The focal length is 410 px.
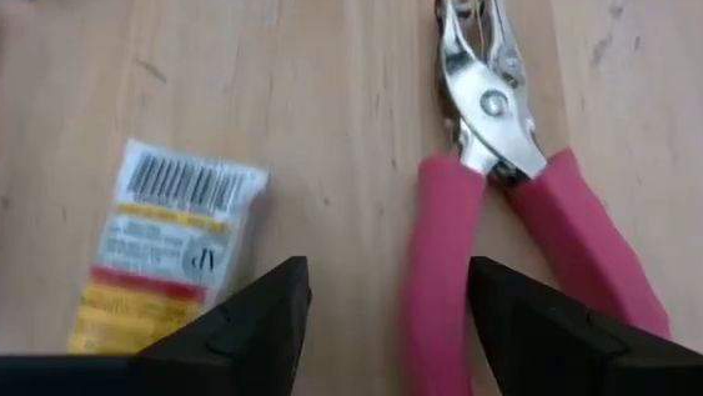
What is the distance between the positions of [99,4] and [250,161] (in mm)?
68

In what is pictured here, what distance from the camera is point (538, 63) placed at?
124mm

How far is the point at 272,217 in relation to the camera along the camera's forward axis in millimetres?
105

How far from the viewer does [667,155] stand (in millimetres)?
118

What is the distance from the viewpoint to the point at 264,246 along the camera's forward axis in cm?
10.3

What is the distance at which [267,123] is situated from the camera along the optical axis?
0.369ft

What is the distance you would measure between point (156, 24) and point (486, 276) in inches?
4.56

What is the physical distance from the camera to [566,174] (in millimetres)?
100

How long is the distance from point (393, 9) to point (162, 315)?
107 millimetres

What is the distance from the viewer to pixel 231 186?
88 mm

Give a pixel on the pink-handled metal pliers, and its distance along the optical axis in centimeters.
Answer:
(446, 226), 9.6 centimeters

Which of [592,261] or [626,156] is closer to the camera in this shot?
[592,261]

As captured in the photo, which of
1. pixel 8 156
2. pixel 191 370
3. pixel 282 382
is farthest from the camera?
pixel 8 156

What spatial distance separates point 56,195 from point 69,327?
0.111 ft

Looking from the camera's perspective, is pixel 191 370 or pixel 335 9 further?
pixel 335 9

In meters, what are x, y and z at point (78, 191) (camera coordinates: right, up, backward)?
(-0.071, 0.002, -0.104)

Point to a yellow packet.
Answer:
[165,244]

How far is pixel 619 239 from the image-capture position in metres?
0.096

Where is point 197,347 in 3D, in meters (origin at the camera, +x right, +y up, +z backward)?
(-0.023, -0.023, -0.060)
